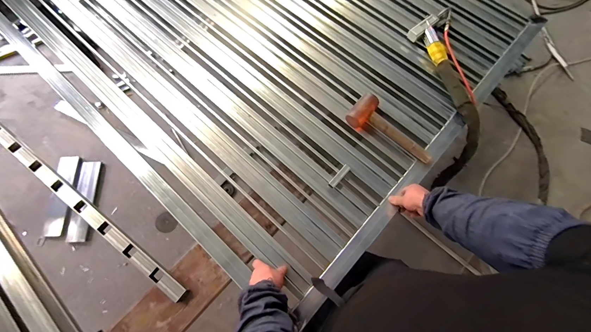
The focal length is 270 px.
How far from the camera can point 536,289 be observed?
0.812ft

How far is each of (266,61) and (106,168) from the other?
1.34m

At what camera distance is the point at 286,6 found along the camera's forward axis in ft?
3.62

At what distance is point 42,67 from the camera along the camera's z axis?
1008mm

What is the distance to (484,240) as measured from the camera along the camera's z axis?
0.45m

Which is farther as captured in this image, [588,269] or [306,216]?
[306,216]

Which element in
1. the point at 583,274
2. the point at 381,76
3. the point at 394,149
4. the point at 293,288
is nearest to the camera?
the point at 583,274

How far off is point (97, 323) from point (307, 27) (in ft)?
5.53

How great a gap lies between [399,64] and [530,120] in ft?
5.30

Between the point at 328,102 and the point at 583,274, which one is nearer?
the point at 583,274

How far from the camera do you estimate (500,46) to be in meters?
1.07

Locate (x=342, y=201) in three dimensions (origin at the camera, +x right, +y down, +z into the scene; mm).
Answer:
(139, 106, 804)

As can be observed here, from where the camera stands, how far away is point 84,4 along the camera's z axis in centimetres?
113.1

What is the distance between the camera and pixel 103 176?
1.66m

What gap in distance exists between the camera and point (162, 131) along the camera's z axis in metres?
0.89

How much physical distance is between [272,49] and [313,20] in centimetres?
21.8

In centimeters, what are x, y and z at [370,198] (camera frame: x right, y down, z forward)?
(22.6, 9.8, 81.7)

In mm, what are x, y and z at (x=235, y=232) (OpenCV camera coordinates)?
(-170, 189, 765)

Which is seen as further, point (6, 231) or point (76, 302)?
point (76, 302)

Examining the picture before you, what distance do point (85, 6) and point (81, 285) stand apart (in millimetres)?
1335

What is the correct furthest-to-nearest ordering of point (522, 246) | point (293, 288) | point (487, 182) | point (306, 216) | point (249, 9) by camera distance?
point (487, 182), point (249, 9), point (306, 216), point (293, 288), point (522, 246)

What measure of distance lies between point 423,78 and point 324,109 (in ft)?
1.29

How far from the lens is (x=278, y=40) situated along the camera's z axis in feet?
3.38
